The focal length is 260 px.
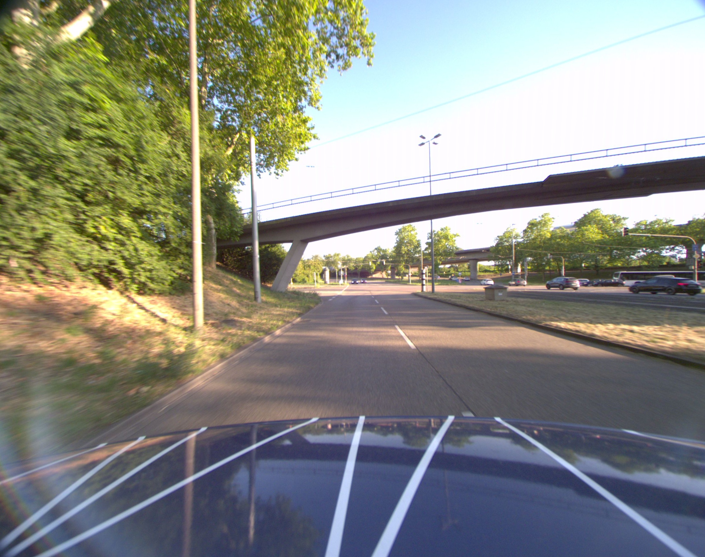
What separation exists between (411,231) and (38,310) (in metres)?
77.0

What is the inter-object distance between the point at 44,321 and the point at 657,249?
8266 cm

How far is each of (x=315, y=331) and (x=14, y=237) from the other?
22.3 feet

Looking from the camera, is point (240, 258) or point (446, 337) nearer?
point (446, 337)

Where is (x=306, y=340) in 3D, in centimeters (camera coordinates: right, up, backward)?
(-129, -179, -756)

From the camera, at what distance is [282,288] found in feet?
69.0

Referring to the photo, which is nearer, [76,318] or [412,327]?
[76,318]

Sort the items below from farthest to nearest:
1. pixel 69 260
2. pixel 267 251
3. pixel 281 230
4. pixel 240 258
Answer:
pixel 240 258 > pixel 267 251 > pixel 281 230 > pixel 69 260

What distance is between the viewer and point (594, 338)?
20.1 ft

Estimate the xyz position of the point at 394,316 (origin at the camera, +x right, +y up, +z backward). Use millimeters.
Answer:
(2044, -1793, -12389)

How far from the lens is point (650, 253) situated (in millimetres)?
52306

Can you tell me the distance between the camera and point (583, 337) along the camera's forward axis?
627 cm

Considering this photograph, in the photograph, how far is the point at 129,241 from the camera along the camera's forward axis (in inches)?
306

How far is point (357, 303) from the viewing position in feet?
60.3

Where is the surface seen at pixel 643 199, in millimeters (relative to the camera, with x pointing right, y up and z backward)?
(16457, 4429, -14315)

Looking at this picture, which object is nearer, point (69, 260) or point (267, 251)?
point (69, 260)

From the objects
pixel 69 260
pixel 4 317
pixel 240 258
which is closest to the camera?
pixel 4 317

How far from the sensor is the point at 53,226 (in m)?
5.76

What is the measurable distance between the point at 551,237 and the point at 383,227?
222 feet

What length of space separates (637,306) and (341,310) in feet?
50.1

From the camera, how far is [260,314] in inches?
465

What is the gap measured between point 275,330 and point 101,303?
14.4 feet

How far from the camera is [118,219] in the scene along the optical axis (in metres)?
7.32
